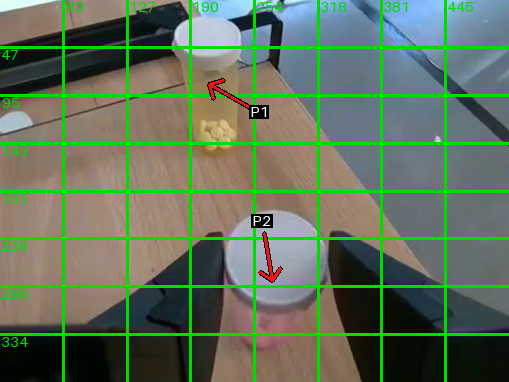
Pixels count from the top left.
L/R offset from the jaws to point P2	0.4cm left
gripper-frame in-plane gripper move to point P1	2.7cm left, then 3.9cm up
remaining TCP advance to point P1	6.8cm
